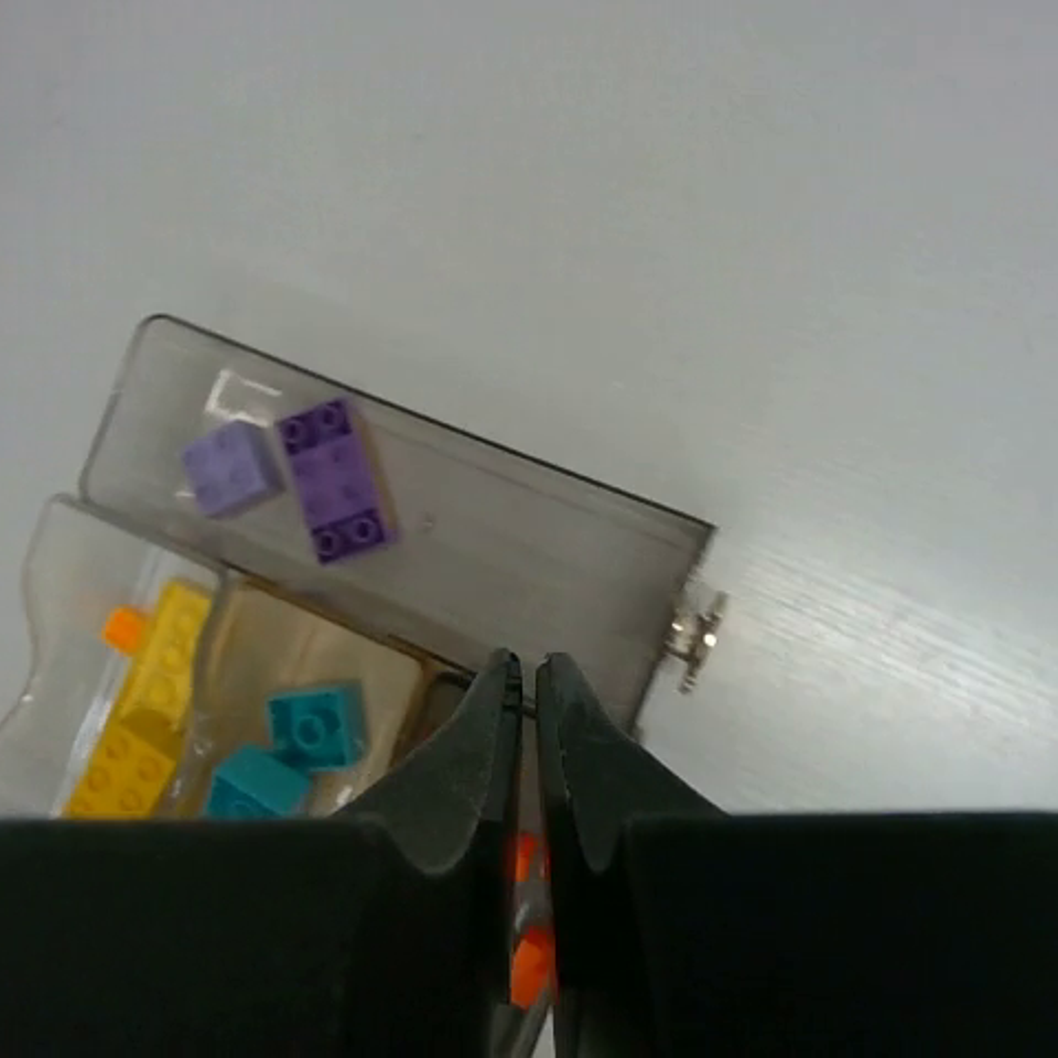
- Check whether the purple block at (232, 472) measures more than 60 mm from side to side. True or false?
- false
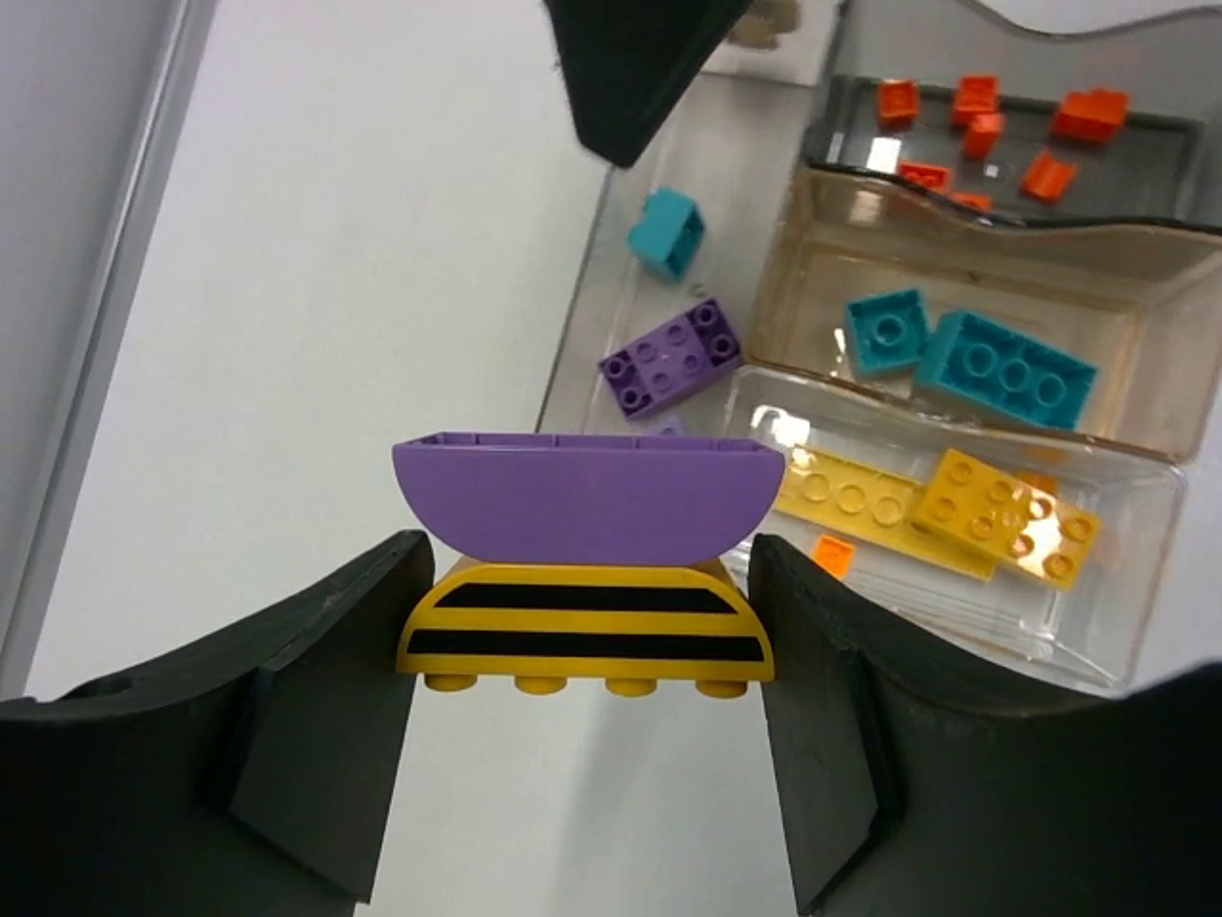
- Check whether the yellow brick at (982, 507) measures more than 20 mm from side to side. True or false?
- true
